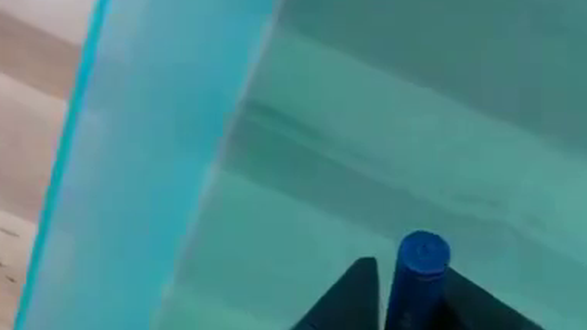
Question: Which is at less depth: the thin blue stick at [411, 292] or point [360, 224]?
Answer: the thin blue stick at [411, 292]

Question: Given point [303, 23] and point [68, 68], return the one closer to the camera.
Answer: point [303, 23]

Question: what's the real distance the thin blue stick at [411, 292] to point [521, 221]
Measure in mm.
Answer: about 69 mm

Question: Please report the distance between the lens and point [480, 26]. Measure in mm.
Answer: about 121 mm

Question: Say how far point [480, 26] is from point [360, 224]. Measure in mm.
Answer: about 63 mm

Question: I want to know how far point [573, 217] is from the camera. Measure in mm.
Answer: about 129 mm

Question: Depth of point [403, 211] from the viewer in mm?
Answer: about 139 mm

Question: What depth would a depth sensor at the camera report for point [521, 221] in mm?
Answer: about 133 mm

